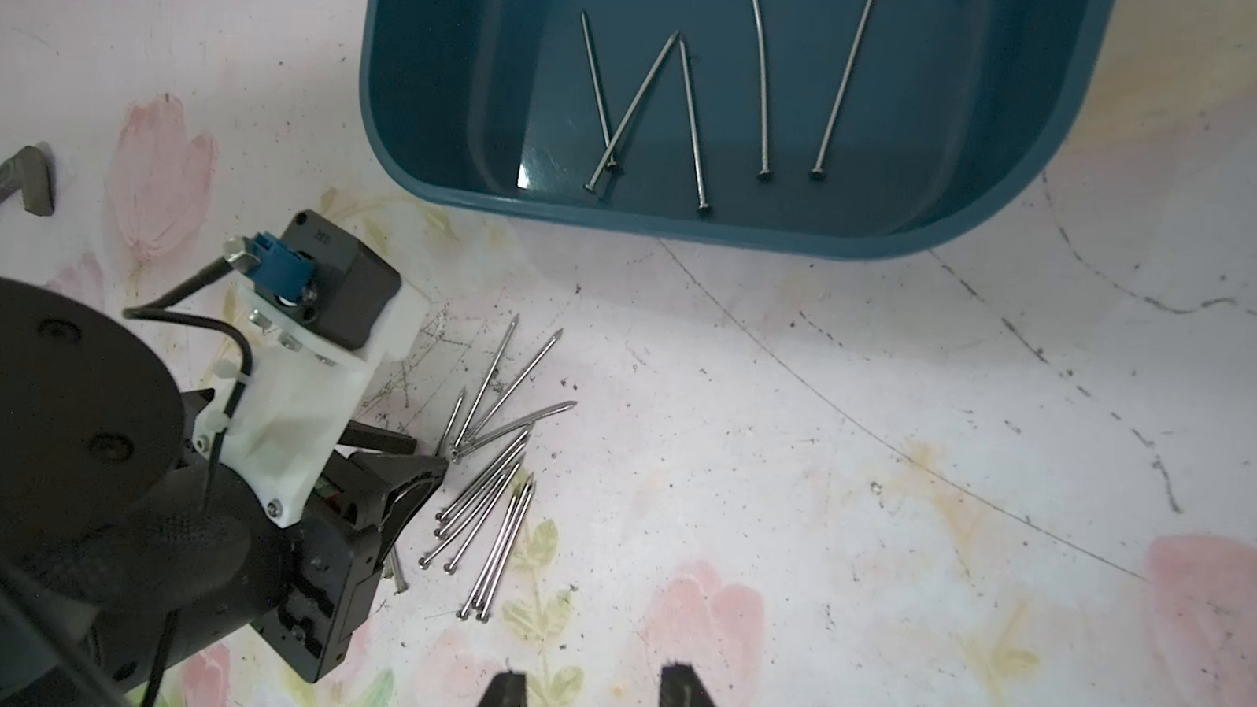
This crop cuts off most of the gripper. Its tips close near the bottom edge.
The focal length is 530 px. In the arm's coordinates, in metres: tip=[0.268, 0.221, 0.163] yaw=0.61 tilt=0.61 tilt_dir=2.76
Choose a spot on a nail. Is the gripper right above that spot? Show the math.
Nail: at (675, 35)
Where the gripper would land: (710, 531)
Gap right in the image ≈ -0.013 m
Gap up in the image ≈ 0.205 m
Image right, in the arm's axes = (cos(yaw), sin(yaw)) = (cos(0.61), sin(0.61)) = (0.820, 0.573)
Image up, in the arm's axes = (-sin(yaw), cos(yaw)) = (-0.573, 0.820)
Move = gap right × image right + gap up × image up = -0.013 × (0.820, 0.573) + 0.205 × (-0.573, 0.820) = (-0.128, 0.161) m
Goal = tip + move = (0.268, 0.221) + (-0.128, 0.161) = (0.140, 0.382) m
Length of the move = √((-0.128)² + 0.161²) = 0.206 m
Lined up (within 0.02 m)? 0.206 ≥ 0.02, so no
